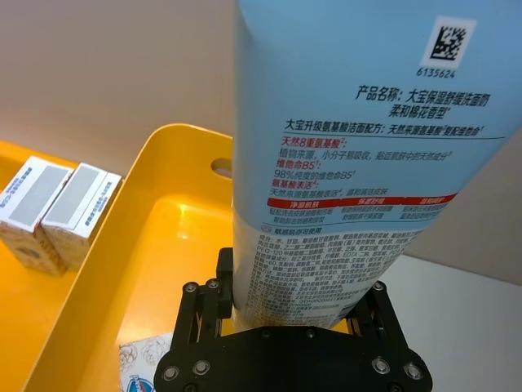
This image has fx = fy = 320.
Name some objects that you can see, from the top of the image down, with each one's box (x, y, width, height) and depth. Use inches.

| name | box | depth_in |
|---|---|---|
| yellow plastic bin | [26, 125, 206, 267] | 14.6 |
| yellow plastic bin | [0, 140, 76, 251] | 11.4 |
| small white box | [0, 157, 73, 118] | 9.3 |
| small white box | [42, 163, 80, 107] | 9.4 |
| small white box | [119, 332, 53, 60] | 8.1 |

